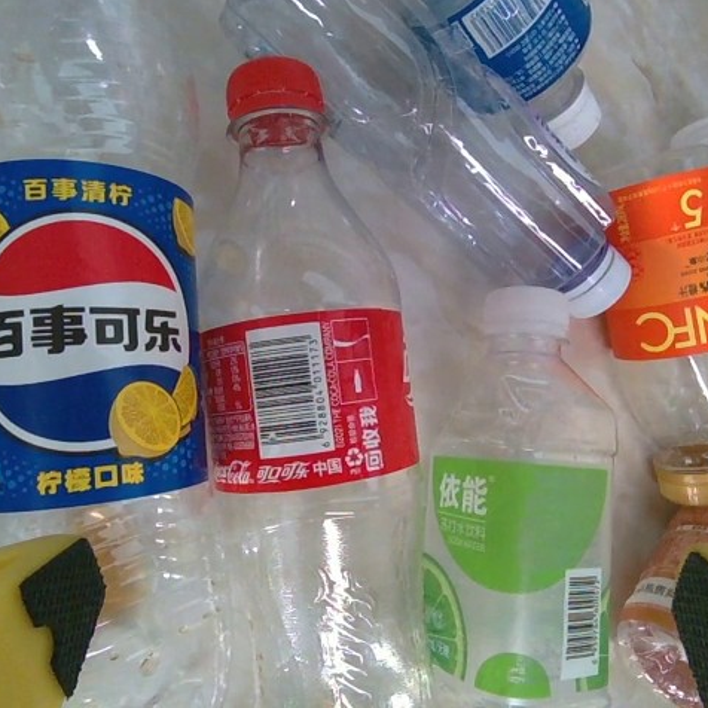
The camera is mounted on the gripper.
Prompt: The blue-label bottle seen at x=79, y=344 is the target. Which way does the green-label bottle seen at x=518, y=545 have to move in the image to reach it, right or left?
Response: Left

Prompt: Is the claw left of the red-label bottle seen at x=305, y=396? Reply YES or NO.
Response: NO

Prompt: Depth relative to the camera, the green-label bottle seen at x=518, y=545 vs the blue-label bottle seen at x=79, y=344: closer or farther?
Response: Farther

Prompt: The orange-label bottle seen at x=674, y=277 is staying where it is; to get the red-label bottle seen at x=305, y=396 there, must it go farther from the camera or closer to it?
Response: Farther

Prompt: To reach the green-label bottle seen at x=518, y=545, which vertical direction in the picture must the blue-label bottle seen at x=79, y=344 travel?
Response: Down

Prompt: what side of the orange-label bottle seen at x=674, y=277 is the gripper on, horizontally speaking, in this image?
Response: Left

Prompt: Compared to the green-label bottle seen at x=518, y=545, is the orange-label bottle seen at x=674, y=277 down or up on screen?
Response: Up

